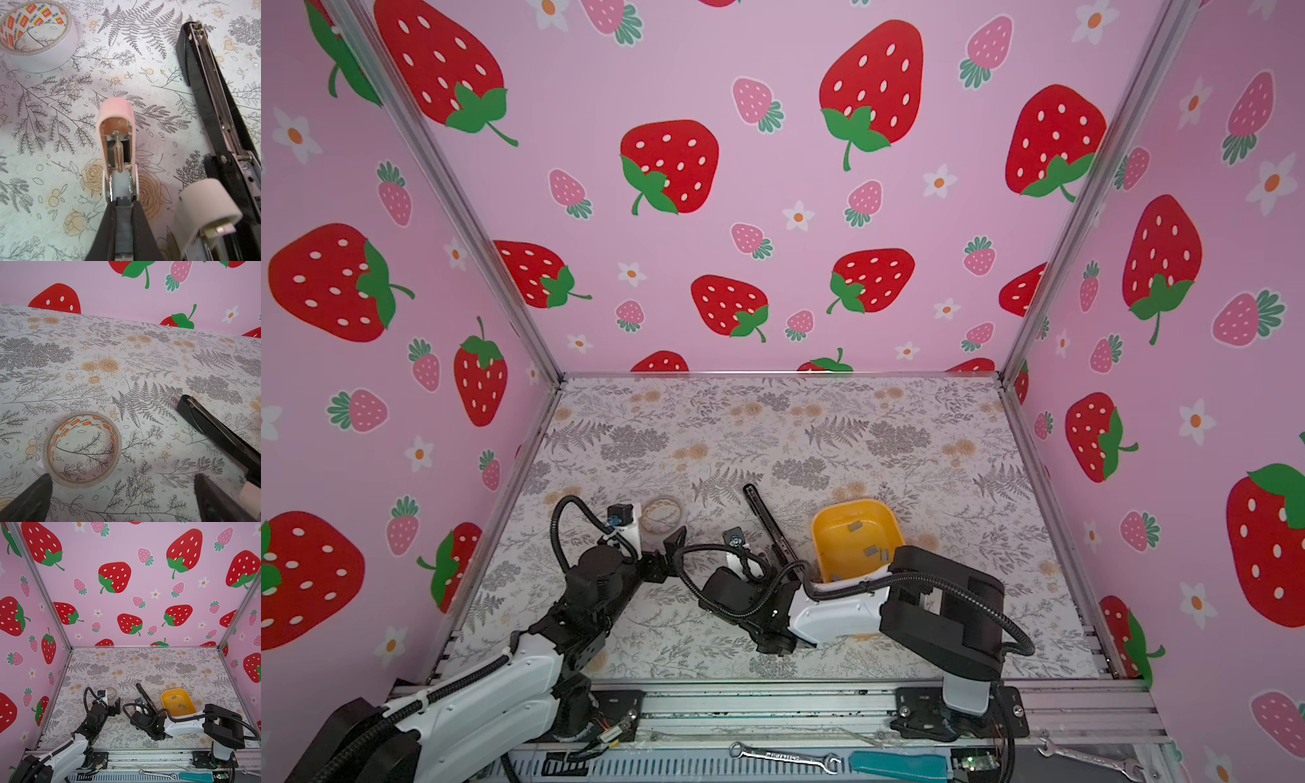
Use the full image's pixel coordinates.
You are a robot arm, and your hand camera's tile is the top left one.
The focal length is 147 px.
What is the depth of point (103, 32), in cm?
20.0
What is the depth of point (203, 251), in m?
0.096
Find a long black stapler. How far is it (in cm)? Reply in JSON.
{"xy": [210, 106], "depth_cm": 12.9}
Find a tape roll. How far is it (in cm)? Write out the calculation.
Position in the image: (52, 53)
Edges: (1, 49), (74, 23)
Size in pixels = √((74 − 1)² + (49 − 23)²) = 77 px
Real size ≈ 8.4 cm
Depth = focal length × real size ÷ size in pixels = 147 × 8.4 ÷ 77 = 16.0 cm
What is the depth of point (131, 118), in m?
0.077
